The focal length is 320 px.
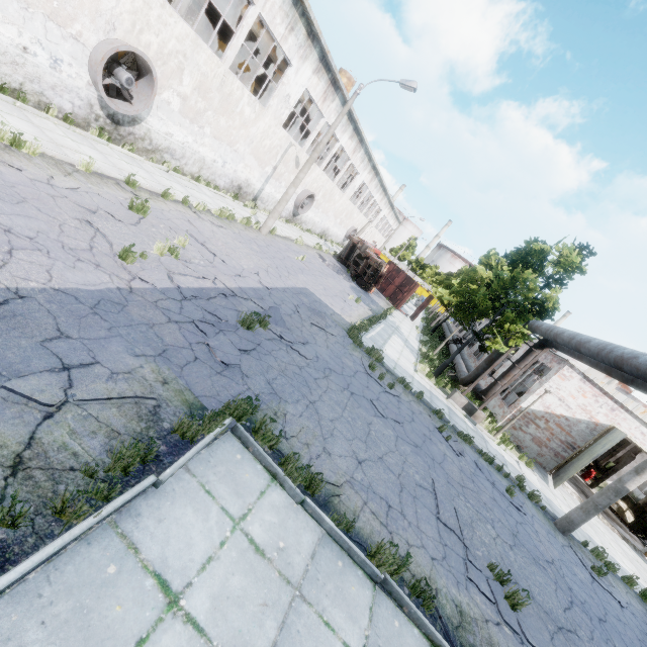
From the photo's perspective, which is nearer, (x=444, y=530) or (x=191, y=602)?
(x=191, y=602)

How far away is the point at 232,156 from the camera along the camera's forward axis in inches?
745

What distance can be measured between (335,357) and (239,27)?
15165 millimetres

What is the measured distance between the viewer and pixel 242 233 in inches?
613

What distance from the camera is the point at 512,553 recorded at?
7.74m

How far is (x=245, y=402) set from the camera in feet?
17.4

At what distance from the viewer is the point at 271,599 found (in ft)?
11.4

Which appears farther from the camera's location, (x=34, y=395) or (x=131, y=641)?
(x=34, y=395)

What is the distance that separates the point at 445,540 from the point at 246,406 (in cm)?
485

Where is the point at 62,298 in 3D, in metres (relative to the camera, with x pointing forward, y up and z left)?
(4.94, 0.38, 3.99)

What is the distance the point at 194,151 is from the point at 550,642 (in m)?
21.3

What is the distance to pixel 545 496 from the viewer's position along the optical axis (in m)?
13.4

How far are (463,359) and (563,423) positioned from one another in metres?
7.94

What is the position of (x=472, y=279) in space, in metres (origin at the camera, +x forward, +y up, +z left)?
(15.62, 2.12, -7.20)

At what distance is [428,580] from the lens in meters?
5.22

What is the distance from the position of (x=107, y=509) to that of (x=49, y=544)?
474 millimetres

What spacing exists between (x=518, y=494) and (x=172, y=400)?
1191 centimetres

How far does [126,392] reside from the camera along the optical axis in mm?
4285

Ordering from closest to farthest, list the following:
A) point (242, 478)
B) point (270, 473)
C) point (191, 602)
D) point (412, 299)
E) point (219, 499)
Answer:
point (191, 602) → point (219, 499) → point (242, 478) → point (270, 473) → point (412, 299)

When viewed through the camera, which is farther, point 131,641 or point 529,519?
point 529,519

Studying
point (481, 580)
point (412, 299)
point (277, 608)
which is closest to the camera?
point (277, 608)

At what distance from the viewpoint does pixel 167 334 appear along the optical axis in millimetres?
5898

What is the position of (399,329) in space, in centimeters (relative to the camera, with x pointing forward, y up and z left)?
(2328, -40, -549)
